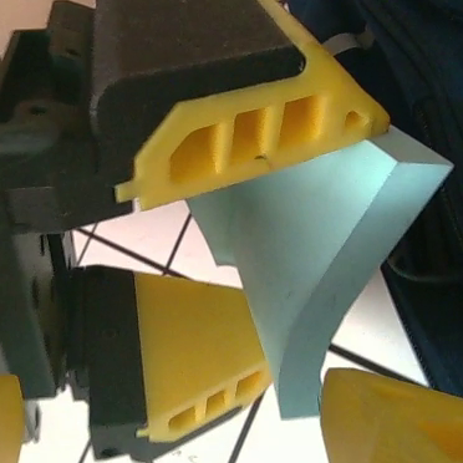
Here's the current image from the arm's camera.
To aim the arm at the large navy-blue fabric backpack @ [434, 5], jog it 0.088 m to the right and 0.063 m up.
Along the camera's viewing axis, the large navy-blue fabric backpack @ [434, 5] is 0.159 m out.
